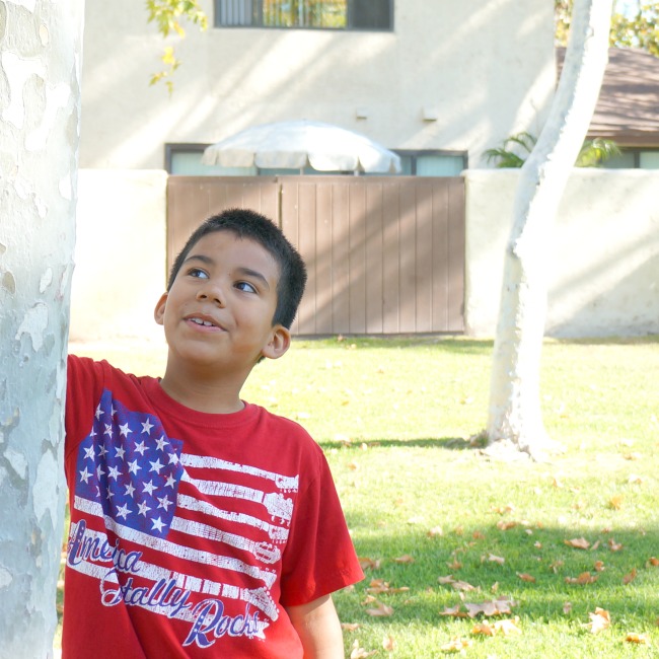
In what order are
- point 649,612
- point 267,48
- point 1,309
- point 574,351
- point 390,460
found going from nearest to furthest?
point 1,309 < point 649,612 < point 390,460 < point 574,351 < point 267,48

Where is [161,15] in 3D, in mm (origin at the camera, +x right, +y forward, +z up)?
(-1397, 9383, 2613)

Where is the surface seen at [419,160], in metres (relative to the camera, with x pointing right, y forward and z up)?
(1.26, 15.79, 2.37)

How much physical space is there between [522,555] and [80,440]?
11.1ft

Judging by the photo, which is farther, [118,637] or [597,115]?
[597,115]

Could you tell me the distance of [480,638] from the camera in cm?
405

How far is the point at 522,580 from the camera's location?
4.66 metres

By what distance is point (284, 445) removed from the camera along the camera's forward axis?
7.07 feet

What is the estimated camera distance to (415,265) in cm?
1319

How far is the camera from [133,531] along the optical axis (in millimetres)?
1966

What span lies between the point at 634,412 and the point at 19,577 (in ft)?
24.8

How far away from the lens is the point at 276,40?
15.2 m

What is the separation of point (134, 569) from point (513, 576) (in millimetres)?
3035

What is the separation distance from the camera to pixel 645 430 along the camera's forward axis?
25.6ft

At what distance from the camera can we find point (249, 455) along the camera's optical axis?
209cm

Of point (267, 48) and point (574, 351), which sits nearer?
point (574, 351)

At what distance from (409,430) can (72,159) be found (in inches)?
254

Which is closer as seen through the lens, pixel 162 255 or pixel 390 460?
pixel 390 460

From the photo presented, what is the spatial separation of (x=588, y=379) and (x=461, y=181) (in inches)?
156

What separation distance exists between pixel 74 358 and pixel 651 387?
321 inches

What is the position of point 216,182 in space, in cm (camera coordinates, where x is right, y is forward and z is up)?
(-127, 1269, 165)

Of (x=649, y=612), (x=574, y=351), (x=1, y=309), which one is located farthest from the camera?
(x=574, y=351)

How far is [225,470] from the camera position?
2.04 m
